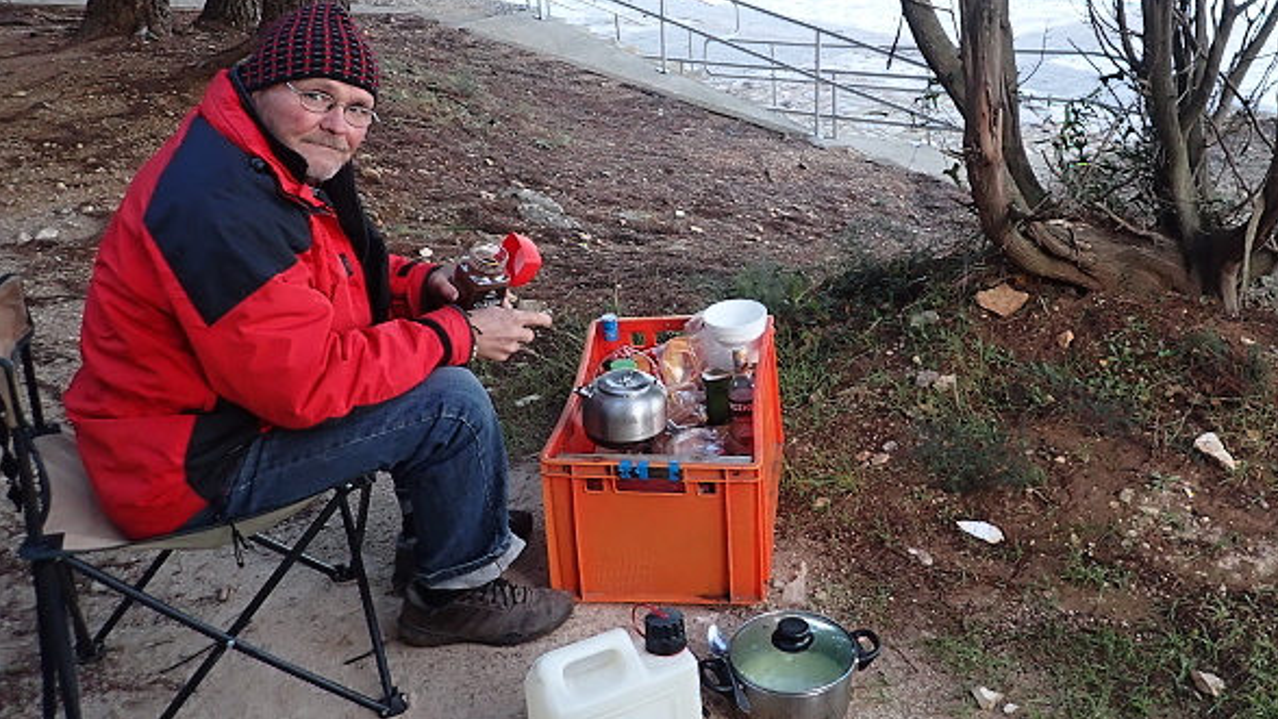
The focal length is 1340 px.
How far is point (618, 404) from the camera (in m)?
3.22
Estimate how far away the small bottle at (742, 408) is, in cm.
346.1
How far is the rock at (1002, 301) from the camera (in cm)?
443.4
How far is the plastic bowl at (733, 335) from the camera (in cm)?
359.8
